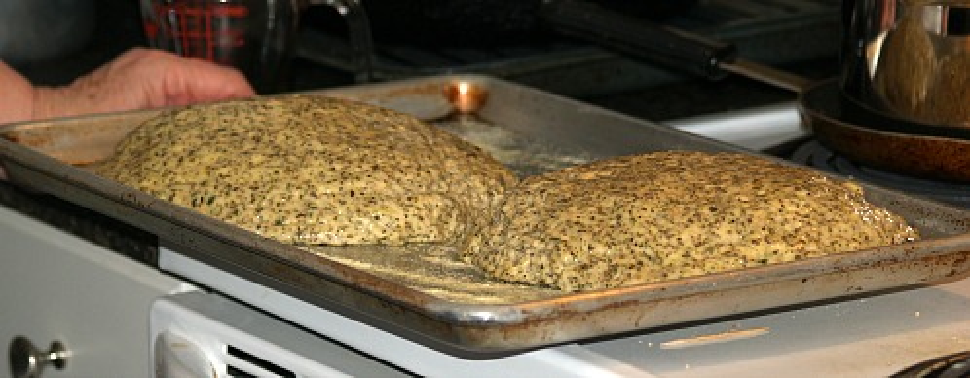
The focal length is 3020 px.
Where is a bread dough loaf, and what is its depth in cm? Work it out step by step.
Pixel: (672, 219)
Edges: (470, 242), (902, 219)
Apparent span = √((902 − 470)² + (242 − 219)²) = 433 px
Real span ≈ 22.0 cm
Distance from the camera = focal length × real span ÷ apparent span = 3020 × 22.0 ÷ 433 = 153.4 cm
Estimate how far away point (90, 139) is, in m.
1.74
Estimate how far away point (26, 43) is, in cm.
200.1
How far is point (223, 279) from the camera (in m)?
1.58
